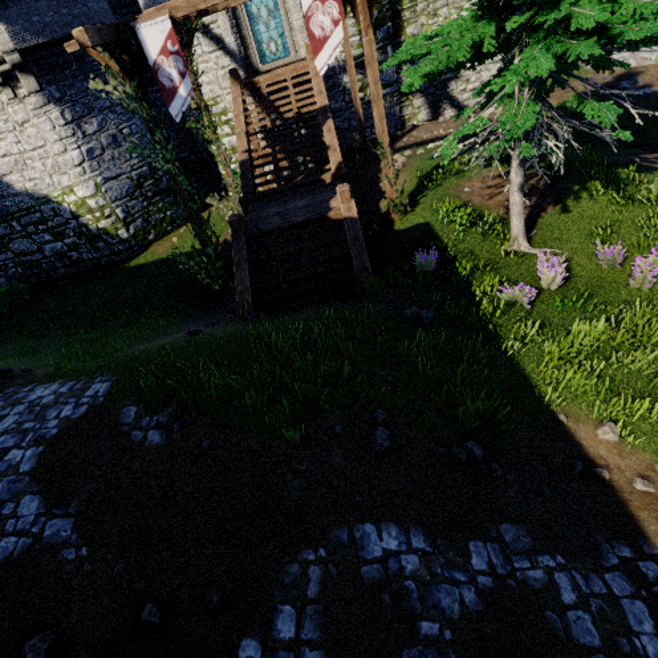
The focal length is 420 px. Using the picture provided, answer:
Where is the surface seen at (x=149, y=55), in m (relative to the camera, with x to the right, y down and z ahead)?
(-4.20, -6.37, 9.31)

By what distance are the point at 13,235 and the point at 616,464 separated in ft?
73.4

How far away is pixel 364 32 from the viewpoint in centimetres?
981

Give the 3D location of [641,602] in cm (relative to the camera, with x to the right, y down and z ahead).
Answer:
(353, 312, 531)

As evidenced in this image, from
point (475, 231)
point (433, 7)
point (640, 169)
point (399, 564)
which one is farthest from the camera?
point (433, 7)

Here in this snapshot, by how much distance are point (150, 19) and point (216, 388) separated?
8.36 metres

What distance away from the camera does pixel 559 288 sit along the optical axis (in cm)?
960

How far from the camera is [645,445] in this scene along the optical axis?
22.4 ft

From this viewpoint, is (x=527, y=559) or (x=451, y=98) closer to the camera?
(x=527, y=559)

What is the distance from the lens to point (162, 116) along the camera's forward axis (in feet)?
66.4

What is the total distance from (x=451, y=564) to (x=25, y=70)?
19.1 meters

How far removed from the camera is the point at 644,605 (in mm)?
5293

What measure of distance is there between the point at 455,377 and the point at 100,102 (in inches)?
688

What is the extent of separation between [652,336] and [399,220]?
666cm

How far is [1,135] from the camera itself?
1529 cm

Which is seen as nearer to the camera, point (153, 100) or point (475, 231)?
point (475, 231)

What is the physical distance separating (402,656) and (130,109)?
1207cm

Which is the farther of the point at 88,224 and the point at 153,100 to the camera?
the point at 153,100

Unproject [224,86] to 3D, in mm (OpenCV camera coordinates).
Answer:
(-4780, -10974, 18501)

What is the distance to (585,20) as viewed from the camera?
258 inches

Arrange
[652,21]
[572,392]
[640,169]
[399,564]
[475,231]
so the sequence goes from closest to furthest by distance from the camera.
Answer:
[399,564] < [572,392] < [652,21] < [475,231] < [640,169]

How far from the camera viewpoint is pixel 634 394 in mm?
7370

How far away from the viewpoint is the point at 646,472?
658 cm
